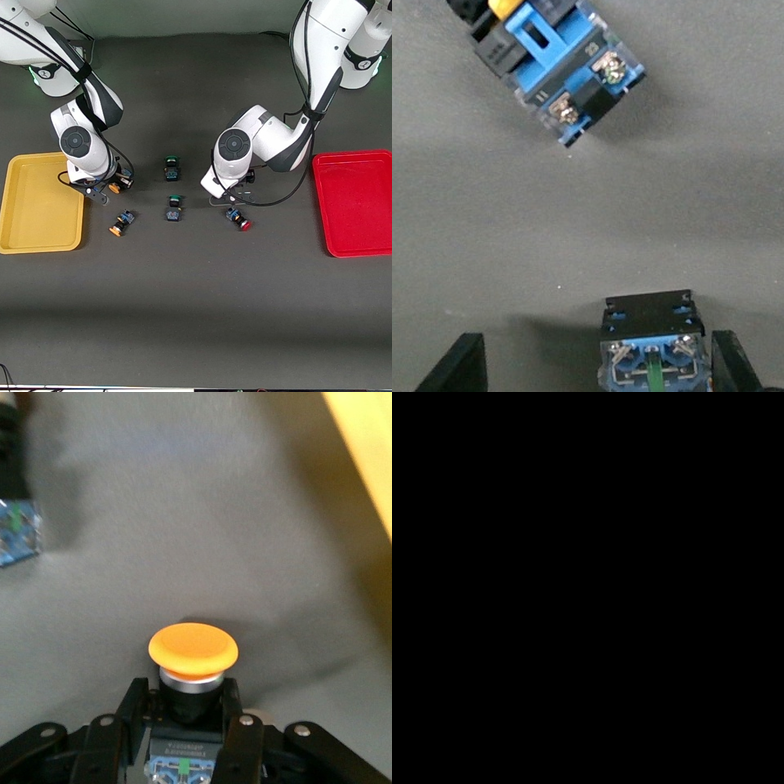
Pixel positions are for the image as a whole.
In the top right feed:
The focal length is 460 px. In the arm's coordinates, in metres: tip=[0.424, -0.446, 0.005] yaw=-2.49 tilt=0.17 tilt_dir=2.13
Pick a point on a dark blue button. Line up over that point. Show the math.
Dark blue button: at (651, 372)
Where the gripper would land: (599, 367)
Offset right in the image ≈ 0.018 m
Offset up in the image ≈ 0.009 m
Image right, in the arm's axes = (cos(yaw), sin(yaw)) = (cos(-2.49), sin(-2.49)) = (-0.795, -0.606)
Image up, in the arm's axes = (-sin(yaw), cos(yaw)) = (0.606, -0.795)
Move = offset right × image right + offset up × image up = 0.018 × (-0.795, -0.606) + 0.009 × (0.606, -0.795) = (-0.009, -0.018) m
New position = tip + move = (0.424, -0.446) + (-0.009, -0.018) = (0.415, -0.464) m
Distance to move = √((-0.009)² + (-0.018)²) = 0.02012 m
Lined up already (within 0.02 m)? 0.02012 ≥ 0.02, so no
